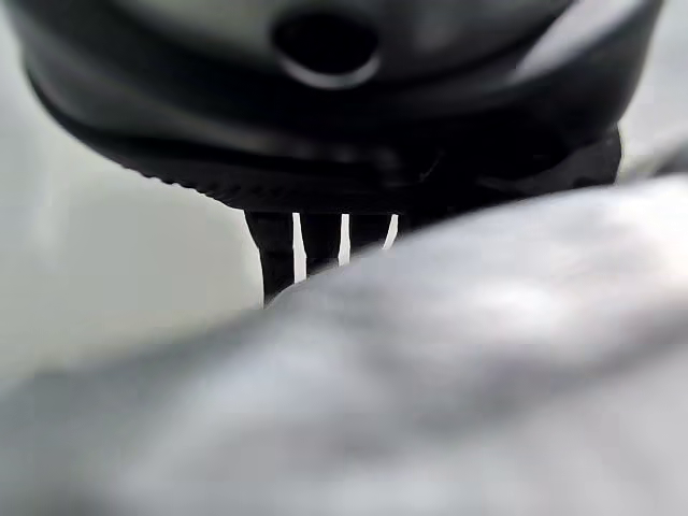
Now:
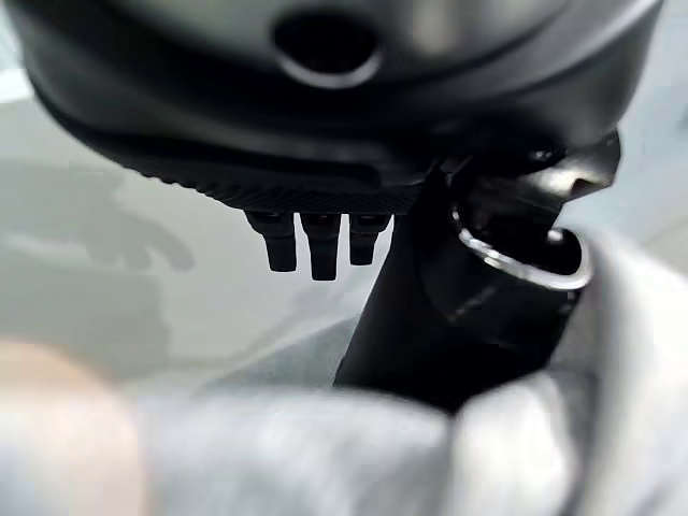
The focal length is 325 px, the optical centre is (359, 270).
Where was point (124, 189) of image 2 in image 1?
hidden
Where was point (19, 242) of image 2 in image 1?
[79, 170]
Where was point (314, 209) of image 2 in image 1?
on the gripper
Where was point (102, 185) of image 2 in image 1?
hidden
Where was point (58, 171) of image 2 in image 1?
hidden
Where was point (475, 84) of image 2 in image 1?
on the gripper
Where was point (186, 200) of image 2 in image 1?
hidden
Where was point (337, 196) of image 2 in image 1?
on the gripper
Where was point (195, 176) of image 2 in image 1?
on the gripper
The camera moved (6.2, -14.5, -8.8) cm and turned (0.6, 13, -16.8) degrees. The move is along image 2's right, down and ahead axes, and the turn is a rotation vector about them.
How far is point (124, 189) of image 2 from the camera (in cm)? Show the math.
Match in image 1: hidden, so can't triangulate
Depth ≈ 31.0 cm
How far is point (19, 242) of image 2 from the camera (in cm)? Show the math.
Match in image 1: (79, 170)
Lens distortion: small
Corrected for the turn = (79, 170) rotated by (-0.6, -13, 16.8) degrees = (-23, 40)
Disparity in y = 40 − 242 = -202 px
Pixels from centre = 40 − 270 = -230 px
Depth = (focal length × move down − pixels from centre × move ahead) / disparity = (325 × (-14.5) − (-230) × (-8.8)) / (-202) = (-4712.5 − 2024) / (-202) = -6736.5 / (-202) = 33.3 cm
